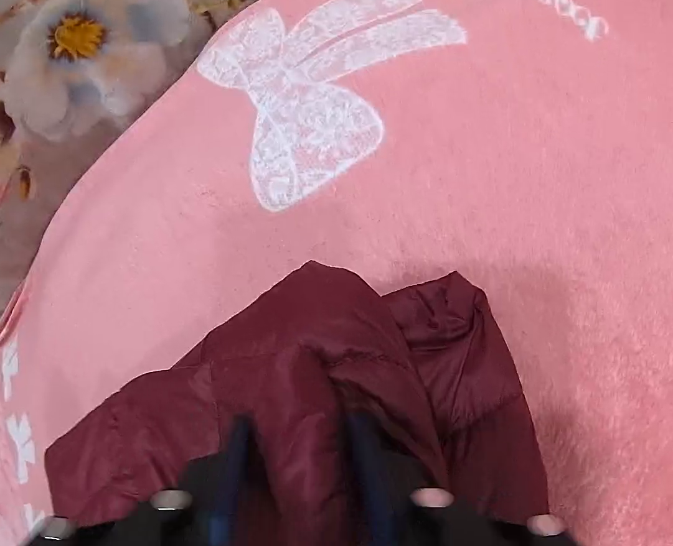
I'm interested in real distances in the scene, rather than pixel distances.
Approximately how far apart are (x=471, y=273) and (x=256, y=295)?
0.446 feet

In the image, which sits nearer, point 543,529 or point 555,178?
point 543,529

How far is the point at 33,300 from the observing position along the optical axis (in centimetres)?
41.6

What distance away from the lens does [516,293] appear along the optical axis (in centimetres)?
17.2

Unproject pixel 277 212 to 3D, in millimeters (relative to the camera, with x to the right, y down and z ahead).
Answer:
(-40, -42, 262)

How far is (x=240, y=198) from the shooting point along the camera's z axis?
28.2 centimetres

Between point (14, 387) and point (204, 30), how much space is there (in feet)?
1.866

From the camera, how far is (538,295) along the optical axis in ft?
0.544

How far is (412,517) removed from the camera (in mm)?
68

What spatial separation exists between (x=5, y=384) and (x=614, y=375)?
2.427 ft

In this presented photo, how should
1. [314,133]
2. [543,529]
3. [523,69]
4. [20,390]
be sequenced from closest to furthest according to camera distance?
1. [543,529]
2. [523,69]
3. [314,133]
4. [20,390]

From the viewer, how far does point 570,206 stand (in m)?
0.171

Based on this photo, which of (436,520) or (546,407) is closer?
(436,520)

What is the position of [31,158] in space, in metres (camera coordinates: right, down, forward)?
(-0.347, -0.152, 0.335)

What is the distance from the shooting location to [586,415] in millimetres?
136

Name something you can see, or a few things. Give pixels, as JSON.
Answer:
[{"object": "jacket", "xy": [316, 411]}]

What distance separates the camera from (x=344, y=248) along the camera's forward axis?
227mm

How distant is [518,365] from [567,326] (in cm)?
3.0
